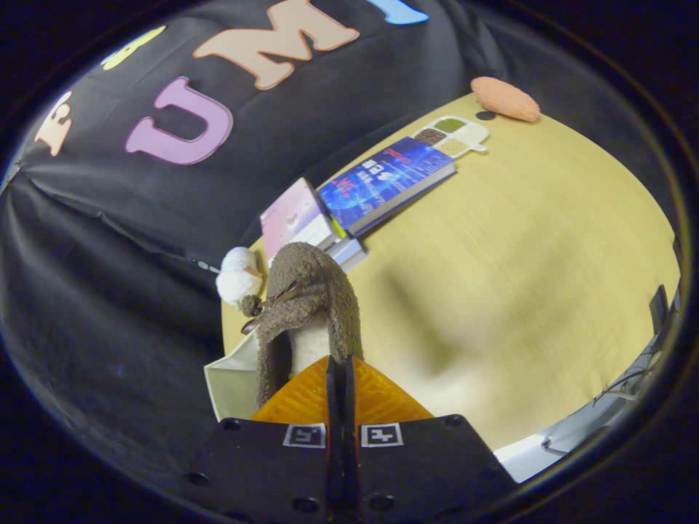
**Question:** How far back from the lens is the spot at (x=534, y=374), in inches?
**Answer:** 8.2 in

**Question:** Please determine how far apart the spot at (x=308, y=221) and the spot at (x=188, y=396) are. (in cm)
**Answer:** 69.1 cm

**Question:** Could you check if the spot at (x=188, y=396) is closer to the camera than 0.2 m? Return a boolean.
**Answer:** false

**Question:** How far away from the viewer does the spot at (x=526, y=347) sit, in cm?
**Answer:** 23.7 cm

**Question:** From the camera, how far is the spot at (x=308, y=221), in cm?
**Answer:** 45.6 cm

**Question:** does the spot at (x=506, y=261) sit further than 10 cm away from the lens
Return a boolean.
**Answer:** true

